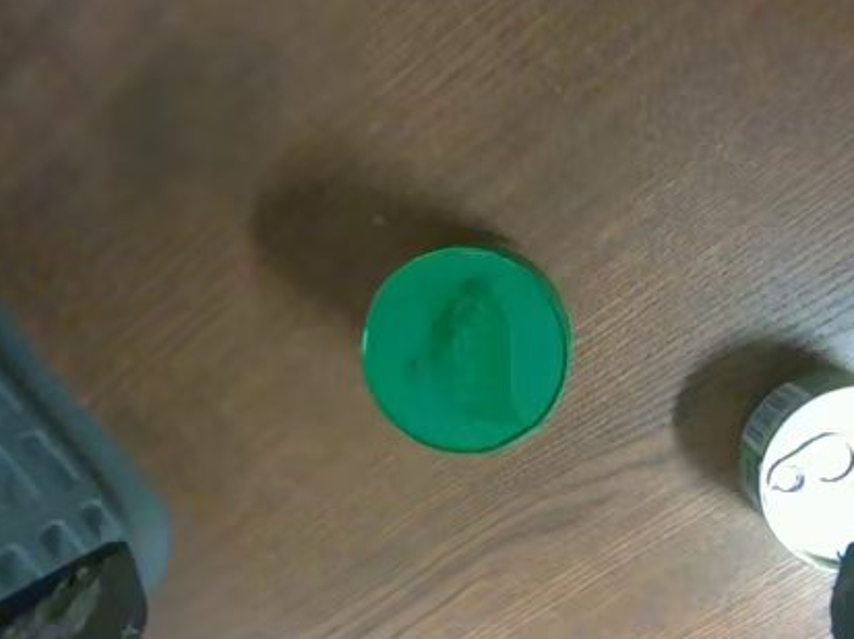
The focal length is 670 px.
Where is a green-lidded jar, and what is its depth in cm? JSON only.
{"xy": [464, 350], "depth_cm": 20.9}
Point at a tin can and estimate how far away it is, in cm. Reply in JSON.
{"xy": [848, 470], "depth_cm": 25.9}
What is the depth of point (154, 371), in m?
0.31
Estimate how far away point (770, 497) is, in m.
0.26
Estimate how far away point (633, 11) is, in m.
0.27
